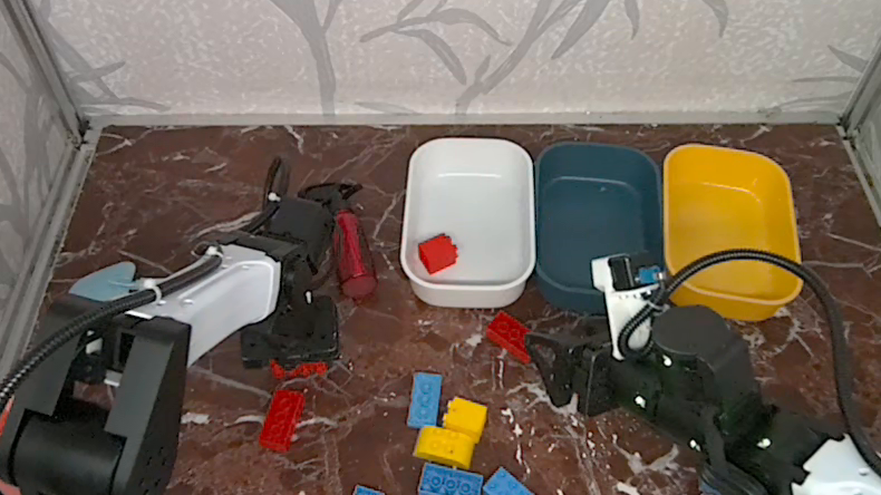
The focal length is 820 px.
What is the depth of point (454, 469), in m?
0.888
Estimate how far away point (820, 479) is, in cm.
57.2
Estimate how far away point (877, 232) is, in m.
1.110
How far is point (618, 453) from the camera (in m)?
0.905
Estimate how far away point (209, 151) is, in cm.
120.3
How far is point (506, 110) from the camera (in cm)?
126.8
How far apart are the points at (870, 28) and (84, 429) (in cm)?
112.3
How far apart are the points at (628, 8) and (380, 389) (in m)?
0.610
